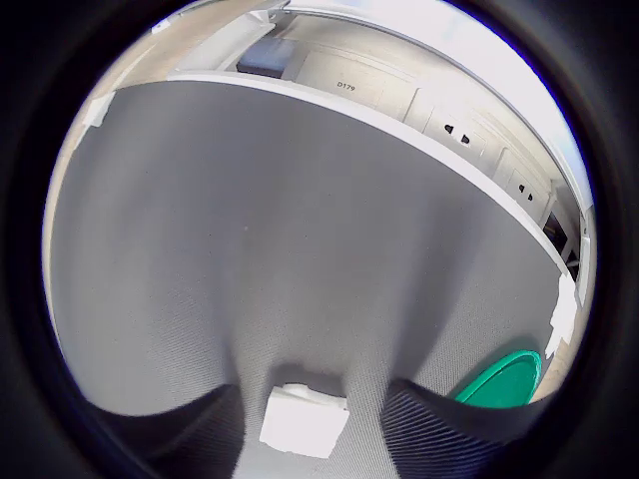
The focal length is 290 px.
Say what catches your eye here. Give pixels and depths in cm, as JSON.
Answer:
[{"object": "terminal", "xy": [305, 419], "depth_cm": 7.0}]

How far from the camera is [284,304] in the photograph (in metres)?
0.079

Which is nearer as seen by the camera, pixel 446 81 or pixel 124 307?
pixel 124 307

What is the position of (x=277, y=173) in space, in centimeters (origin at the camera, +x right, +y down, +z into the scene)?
(-1.3, -2.2, 8.1)

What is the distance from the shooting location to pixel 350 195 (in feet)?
0.266

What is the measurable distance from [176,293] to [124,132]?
0.086 metres

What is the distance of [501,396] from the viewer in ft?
0.251

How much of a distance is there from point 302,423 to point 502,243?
3.64 inches

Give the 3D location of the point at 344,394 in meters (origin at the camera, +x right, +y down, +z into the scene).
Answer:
(0.007, 0.047, 0.077)

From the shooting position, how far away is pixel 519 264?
81 millimetres

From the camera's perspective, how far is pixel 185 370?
0.249ft

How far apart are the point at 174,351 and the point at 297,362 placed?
1.72 inches

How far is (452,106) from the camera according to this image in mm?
165

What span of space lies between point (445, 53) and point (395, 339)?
0.154 meters

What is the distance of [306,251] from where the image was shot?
0.261 feet

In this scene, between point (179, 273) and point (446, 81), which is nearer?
point (179, 273)

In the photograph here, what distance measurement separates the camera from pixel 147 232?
0.079 meters
